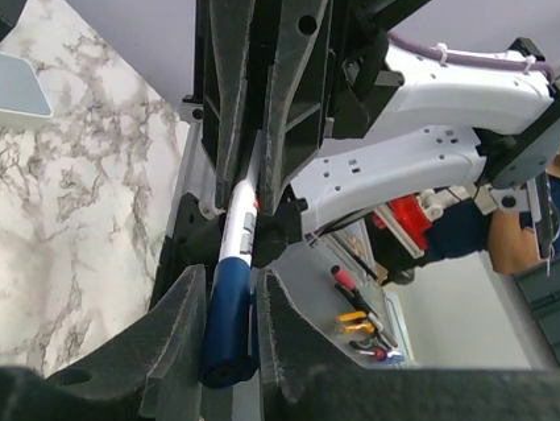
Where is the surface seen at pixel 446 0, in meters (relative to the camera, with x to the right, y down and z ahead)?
(0.223, -0.282, 0.704)

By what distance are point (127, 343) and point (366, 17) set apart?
0.937 feet

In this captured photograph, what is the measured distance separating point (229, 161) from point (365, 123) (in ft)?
0.673

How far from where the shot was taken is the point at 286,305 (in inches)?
4.42

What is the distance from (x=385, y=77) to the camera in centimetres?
37.4

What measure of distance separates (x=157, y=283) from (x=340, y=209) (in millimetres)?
198

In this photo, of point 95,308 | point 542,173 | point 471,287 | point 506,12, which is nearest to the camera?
point 95,308

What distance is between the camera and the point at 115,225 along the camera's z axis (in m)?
0.509

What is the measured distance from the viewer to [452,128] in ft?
1.741

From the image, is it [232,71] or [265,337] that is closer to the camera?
[265,337]

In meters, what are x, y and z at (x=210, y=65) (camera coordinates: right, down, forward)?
(-0.033, -0.067, 0.239)

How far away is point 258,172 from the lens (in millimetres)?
198

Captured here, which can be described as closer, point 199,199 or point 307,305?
point 199,199

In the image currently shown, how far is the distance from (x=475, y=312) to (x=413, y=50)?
2487 mm

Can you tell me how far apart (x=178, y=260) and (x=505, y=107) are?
1.149 ft

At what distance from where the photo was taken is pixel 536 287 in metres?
2.548

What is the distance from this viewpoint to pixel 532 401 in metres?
0.034

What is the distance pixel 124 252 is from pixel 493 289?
2.508 meters

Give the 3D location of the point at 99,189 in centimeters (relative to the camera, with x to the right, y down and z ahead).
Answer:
(-18.4, -2.1, 51.7)

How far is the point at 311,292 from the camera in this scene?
81.3 centimetres

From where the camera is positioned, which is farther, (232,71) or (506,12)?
(506,12)

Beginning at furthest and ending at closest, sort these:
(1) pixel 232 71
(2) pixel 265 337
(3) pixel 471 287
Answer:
(3) pixel 471 287
(1) pixel 232 71
(2) pixel 265 337

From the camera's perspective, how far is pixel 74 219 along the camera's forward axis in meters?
0.464
